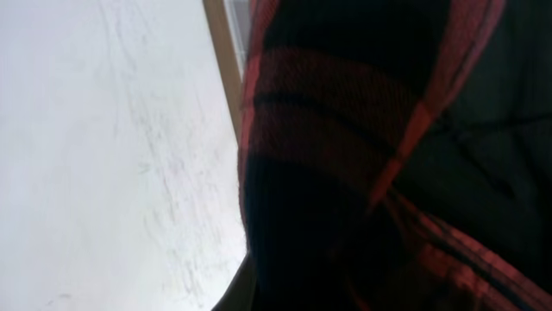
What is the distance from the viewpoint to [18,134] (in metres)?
0.32

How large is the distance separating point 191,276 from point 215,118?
25.7 centimetres

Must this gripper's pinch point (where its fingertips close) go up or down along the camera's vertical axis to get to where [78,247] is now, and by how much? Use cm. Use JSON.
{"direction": "down", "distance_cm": 8.0}

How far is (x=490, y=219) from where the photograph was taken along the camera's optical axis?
176 mm

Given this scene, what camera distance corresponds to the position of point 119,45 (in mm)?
387

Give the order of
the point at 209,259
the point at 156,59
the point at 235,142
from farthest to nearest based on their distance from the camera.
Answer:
the point at 235,142 → the point at 209,259 → the point at 156,59

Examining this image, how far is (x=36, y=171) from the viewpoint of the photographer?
1.062 ft

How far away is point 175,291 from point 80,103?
0.30 m

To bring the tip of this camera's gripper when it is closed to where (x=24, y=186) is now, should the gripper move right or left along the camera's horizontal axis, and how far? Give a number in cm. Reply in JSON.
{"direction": "left", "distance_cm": 28.9}

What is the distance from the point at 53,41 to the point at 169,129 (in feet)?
0.56

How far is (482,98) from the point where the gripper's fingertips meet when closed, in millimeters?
163

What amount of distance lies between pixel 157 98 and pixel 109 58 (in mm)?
78

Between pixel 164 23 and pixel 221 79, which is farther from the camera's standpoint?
pixel 221 79

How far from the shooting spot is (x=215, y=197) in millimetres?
467

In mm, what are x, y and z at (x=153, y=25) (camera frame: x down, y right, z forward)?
(-196, -187, 417)

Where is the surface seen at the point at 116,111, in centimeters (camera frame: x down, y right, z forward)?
(-6.1, -22.0, 38.1)

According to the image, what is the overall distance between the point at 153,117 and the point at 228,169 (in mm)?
148

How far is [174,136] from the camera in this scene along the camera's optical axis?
1.409 ft

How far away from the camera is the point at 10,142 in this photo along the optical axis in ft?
1.02

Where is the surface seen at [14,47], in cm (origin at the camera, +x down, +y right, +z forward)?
(-12.5, -30.1, 31.8)

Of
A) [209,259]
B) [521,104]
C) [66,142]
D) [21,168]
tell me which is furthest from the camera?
[209,259]

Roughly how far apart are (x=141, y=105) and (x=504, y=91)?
16.08 inches

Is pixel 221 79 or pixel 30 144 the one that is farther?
pixel 221 79

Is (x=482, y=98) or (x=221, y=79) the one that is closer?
(x=482, y=98)

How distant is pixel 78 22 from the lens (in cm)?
35.7

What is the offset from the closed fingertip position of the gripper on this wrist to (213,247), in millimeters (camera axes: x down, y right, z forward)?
(117, -105, 367)

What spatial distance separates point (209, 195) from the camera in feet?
1.51
